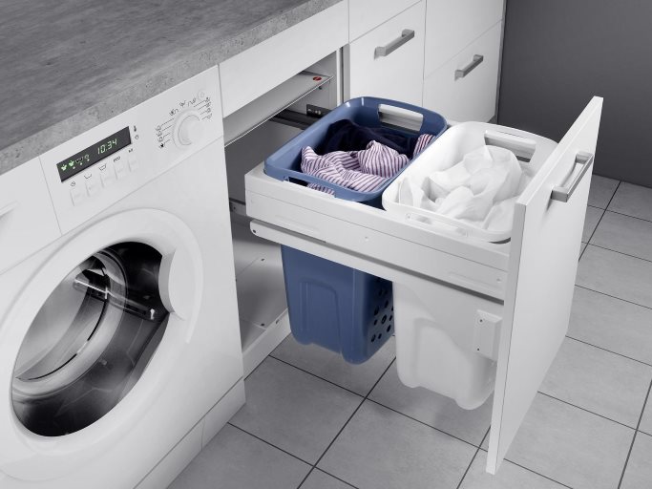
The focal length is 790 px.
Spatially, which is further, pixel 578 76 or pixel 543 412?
pixel 578 76

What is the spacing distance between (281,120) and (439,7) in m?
0.65

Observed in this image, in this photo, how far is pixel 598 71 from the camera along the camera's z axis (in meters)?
2.74

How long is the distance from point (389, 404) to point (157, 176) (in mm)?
884

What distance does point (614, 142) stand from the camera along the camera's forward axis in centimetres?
282

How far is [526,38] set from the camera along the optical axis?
2.85 meters

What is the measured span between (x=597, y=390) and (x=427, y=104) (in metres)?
1.01

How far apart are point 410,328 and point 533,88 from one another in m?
1.58

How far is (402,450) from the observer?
6.05 feet

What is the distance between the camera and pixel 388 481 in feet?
5.81

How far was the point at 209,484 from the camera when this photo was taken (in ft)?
5.85

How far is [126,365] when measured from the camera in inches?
62.2

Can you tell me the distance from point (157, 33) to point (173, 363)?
2.14 feet

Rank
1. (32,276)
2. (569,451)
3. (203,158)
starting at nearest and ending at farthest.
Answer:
(32,276) < (203,158) < (569,451)

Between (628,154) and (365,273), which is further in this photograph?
(628,154)

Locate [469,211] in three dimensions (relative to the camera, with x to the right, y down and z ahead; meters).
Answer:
(0.28, -0.06, 1.55)

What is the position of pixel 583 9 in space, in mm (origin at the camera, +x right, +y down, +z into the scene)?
(871, -796, 2669)

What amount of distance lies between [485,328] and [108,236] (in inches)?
27.9

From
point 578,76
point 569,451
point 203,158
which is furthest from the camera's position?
point 578,76

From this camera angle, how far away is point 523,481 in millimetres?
1759

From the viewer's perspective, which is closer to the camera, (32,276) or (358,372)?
(32,276)

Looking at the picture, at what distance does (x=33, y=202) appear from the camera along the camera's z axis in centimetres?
118

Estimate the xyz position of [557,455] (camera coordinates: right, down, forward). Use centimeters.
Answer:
(54, 49, 182)
